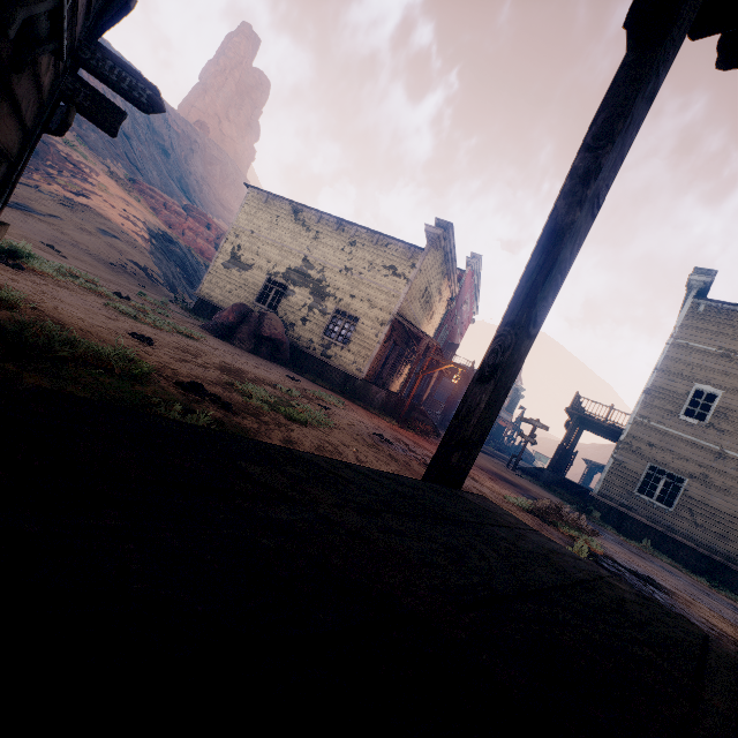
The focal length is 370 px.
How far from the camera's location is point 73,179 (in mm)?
26250

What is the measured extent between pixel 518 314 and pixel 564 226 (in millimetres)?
406

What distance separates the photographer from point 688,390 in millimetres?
16203

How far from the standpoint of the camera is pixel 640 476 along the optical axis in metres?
16.3

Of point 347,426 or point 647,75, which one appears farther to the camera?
point 347,426

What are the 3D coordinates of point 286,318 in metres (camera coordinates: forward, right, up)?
(17.31, -3.87, 2.35)

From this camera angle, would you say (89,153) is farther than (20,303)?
Yes

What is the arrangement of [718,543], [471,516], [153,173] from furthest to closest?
1. [153,173]
2. [718,543]
3. [471,516]

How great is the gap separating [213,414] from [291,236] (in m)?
15.4

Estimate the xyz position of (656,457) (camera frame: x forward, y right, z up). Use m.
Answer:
(16.17, 12.61, -3.87)

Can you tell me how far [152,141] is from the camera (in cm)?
5328

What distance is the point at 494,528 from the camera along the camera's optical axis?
1.12m

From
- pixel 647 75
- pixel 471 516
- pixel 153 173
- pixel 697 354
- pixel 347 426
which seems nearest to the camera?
pixel 471 516

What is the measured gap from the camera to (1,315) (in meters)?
3.80

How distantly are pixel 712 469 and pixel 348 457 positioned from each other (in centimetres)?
1750

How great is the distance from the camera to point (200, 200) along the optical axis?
2504 inches

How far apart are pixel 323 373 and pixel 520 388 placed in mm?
39829

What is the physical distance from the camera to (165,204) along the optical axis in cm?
3903

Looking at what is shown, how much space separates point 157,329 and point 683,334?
21.0 m

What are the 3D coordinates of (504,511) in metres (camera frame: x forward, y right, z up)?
(1.50, 0.55, -0.58)

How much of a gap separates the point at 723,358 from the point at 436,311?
13575 mm

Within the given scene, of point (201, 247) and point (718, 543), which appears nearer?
point (718, 543)

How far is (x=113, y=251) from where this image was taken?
67.7ft
